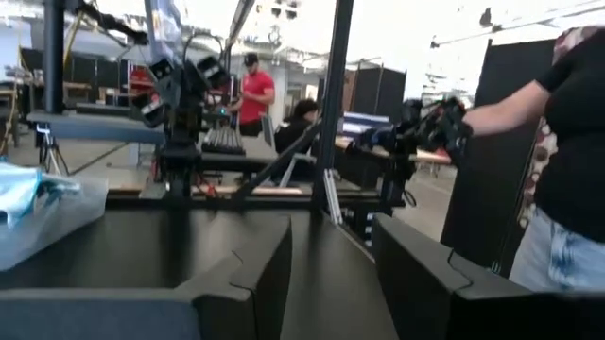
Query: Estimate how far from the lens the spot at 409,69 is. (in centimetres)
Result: about 463.3 cm
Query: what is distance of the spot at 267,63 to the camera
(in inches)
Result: about 200.2 in
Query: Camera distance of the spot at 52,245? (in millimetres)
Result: about 487 mm
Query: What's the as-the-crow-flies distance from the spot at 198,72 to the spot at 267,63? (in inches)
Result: about 190.7 in
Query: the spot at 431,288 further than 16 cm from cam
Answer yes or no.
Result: no
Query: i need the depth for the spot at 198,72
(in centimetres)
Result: about 54.7 cm
